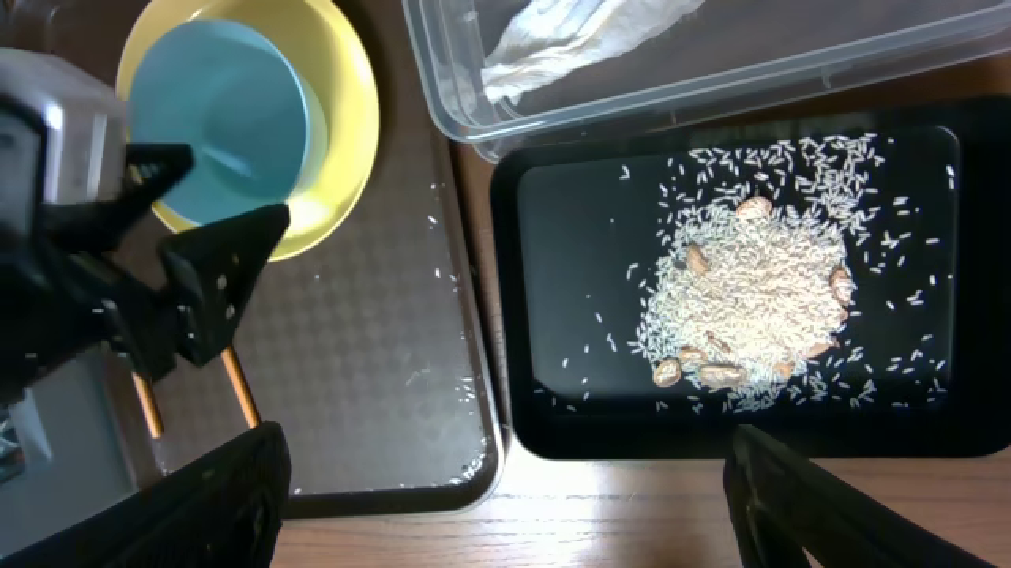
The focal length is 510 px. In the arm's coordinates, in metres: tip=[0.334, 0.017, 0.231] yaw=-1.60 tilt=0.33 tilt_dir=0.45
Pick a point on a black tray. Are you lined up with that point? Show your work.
Black tray: at (566, 251)
Spot straight below the gripper: (560, 285)
Error right in the picture ~ 0.002 m
Error up in the picture ~ 0.021 m
Picture right, in the arm's axes = (cos(yaw), sin(yaw)) = (cos(-1.60), sin(-1.60)) = (-0.029, -1.000)
Picture up, in the arm's axes = (-sin(yaw), cos(yaw)) = (1.000, -0.029)
Move = error right * picture right + error up * picture up = 0.002 * (-0.029, -1.000) + 0.021 * (1.000, -0.029) = (0.021, -0.003) m
Goal = tip + move = (0.334, 0.017) + (0.021, -0.003) = (0.355, 0.014) m
Distance to move = sqrt(0.021**2 + (-0.003)**2) = 0.021 m
Lined up (within 0.02 m)? 0.021 >= 0.02, so no
